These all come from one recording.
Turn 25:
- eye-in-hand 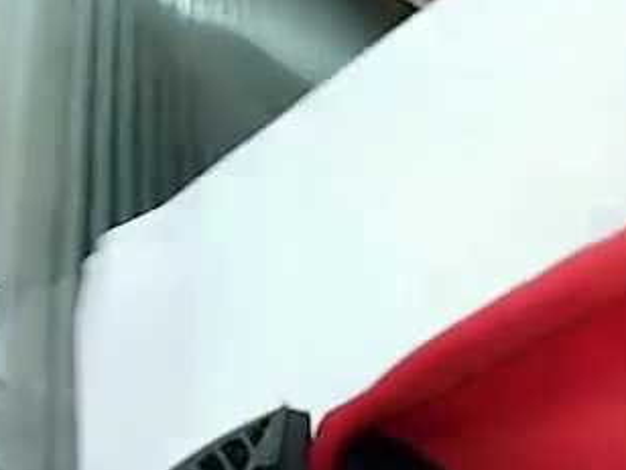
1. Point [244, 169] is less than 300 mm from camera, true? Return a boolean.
false
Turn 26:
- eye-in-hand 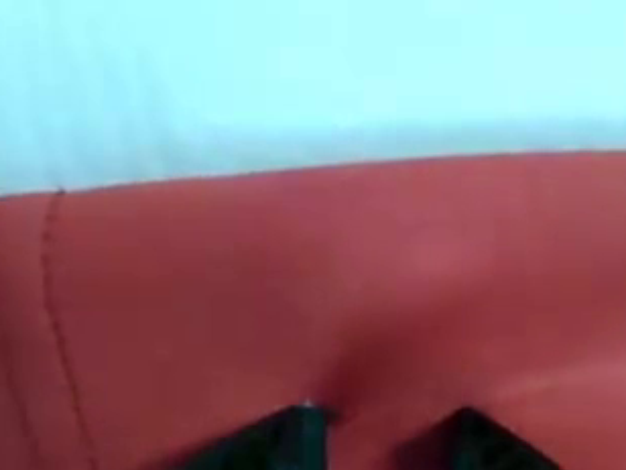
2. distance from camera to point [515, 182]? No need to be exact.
roughly 124 mm
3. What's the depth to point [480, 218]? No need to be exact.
roughly 123 mm
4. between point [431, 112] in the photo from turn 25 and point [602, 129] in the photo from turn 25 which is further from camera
point [431, 112] in the photo from turn 25
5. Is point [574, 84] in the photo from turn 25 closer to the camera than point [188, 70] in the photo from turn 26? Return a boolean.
false
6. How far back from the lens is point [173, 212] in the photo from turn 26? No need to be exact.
roughly 123 mm
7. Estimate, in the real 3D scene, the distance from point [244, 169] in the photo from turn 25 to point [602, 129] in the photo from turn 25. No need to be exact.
roughly 247 mm
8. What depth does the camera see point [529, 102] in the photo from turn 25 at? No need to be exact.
roughly 443 mm
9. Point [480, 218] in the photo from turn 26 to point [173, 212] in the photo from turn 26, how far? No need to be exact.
roughly 41 mm
